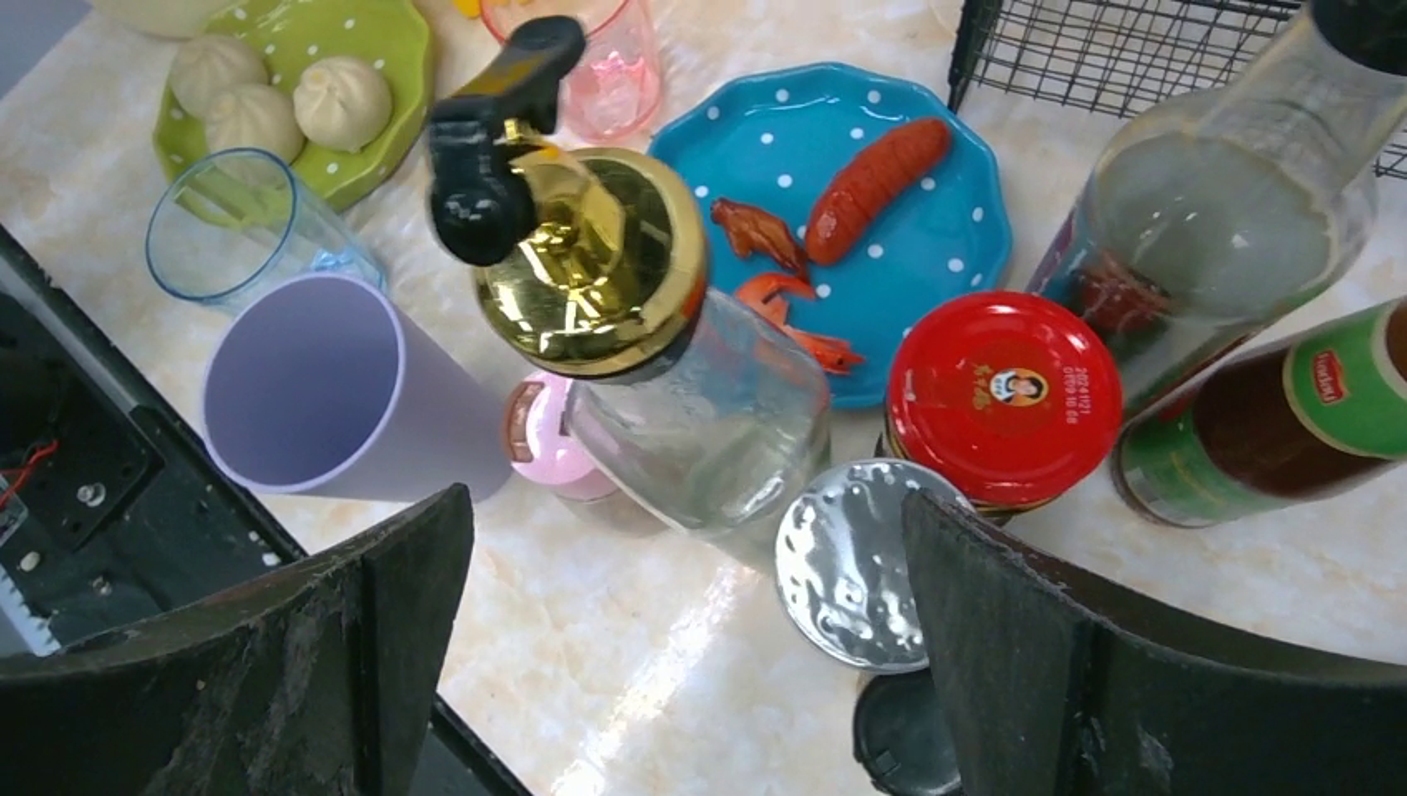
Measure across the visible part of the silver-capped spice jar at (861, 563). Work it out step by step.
Physical span ≈ 5.5 cm
Endpoints: (835, 657), (892, 459)
Apparent span = √((892 − 835)² + (657 − 459)²) = 206 px
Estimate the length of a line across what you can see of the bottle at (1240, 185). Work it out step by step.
Physical span ≈ 5.9 cm
Endpoints: (1180, 97), (1315, 294)
Apparent span = √((1315 − 1180)² + (294 − 97)²) = 239 px
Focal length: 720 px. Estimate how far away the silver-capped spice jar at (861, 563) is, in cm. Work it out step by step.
Depth = focal length × physical span / apparent span = 720 × 5.5 / 206 = 19.2 cm
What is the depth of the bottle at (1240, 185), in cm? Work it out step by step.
Depth = focal length × physical span / apparent span = 720 × 5.9 / 239 = 17.8 cm
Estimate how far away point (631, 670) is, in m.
0.340
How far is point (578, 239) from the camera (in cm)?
9.3
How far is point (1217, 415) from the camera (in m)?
0.235
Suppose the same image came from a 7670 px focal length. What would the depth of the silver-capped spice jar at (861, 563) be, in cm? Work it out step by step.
Depth = focal length × physical span / apparent span = 7670 × 5.5 / 206 = 204.8 cm
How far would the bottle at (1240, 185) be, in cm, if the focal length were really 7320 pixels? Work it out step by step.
Depth = focal length × physical span / apparent span = 7320 × 5.9 / 239 = 180.7 cm
